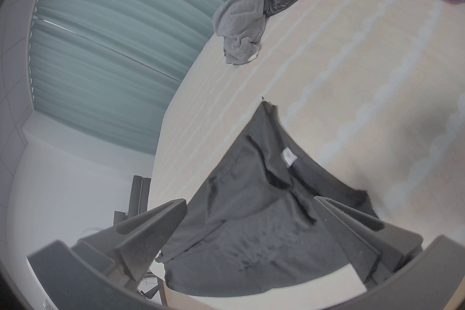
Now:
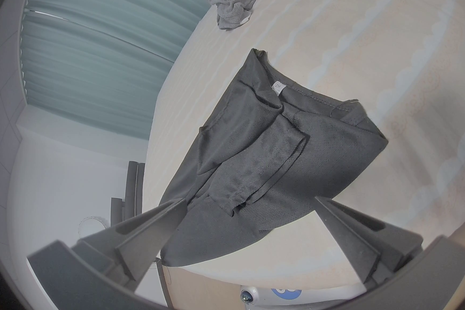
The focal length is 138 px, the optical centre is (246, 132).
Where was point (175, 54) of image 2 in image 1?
[182, 74]
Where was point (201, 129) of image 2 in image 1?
[208, 179]
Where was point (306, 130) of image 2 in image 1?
[314, 215]
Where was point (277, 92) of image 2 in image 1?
[287, 164]
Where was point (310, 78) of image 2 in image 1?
[323, 154]
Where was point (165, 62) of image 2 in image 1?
[171, 80]
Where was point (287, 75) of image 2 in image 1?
[298, 144]
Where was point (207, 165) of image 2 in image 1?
[216, 220]
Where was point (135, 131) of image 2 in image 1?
[140, 146]
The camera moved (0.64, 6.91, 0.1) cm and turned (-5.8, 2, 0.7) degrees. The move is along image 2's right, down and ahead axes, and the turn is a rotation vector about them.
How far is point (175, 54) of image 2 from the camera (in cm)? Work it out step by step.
In image 1: (182, 74)
Lens distortion: too large to triangulate
Estimated depth ≈ 133.4 cm
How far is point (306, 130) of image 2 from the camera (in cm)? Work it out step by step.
In image 1: (314, 215)
Lens distortion: too large to triangulate
Estimated depth ≈ 12.3 cm
